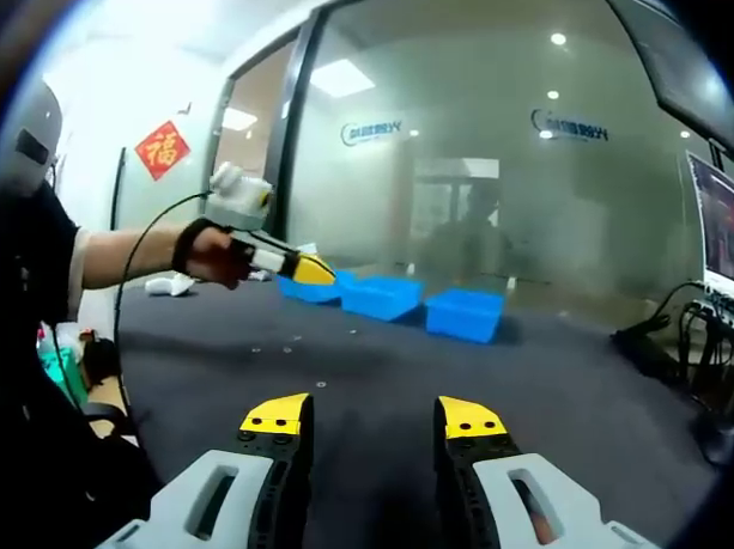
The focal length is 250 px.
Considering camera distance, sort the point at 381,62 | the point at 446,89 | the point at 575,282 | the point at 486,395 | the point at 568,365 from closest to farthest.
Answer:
1. the point at 486,395
2. the point at 568,365
3. the point at 575,282
4. the point at 446,89
5. the point at 381,62

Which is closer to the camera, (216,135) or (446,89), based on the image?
(446,89)

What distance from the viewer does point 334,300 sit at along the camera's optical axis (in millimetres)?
576

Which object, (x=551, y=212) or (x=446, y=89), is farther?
(x=446, y=89)

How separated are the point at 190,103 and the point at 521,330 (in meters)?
2.250

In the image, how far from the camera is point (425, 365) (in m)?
0.286

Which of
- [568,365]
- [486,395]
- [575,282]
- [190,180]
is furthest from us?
[190,180]

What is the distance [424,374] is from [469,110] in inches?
28.47

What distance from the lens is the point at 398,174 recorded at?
0.741 meters

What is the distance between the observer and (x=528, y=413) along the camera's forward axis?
0.575 ft

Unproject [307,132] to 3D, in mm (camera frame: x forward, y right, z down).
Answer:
(944, -260, -611)

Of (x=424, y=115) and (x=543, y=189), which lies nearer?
(x=543, y=189)

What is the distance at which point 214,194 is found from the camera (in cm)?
24.8

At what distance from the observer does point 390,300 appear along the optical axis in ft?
1.453

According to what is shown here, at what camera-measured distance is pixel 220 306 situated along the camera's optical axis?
0.449 metres

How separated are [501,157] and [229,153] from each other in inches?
71.04

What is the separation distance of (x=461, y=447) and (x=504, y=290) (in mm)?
635

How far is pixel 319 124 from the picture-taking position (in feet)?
2.966

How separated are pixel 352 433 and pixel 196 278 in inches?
10.44

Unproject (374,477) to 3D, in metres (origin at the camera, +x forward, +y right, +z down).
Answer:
(0.121, 0.003, 0.127)

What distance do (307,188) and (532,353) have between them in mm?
936

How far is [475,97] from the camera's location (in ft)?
1.878

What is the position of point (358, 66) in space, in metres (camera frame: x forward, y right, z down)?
(0.776, -0.042, -0.851)
